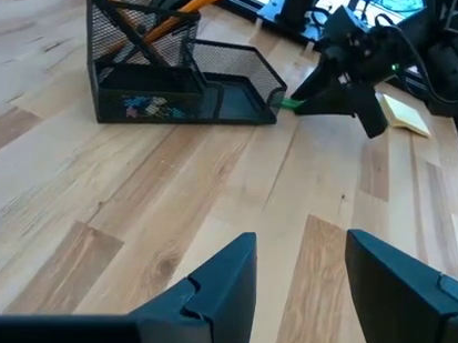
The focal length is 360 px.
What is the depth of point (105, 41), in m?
0.366
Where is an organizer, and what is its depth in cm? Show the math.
Position in the image: (185, 79)
Opposite edges: (88, 53), (261, 54)
Span in pixels = √((261 - 88)² + (54 - 53)²) = 173 px
True span ≈ 21.4 cm
Distance = focal length · true span / span in pixels = 360 · 21.4 / 173 = 44.5 cm
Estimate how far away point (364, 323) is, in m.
0.092
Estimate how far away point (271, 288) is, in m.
0.287
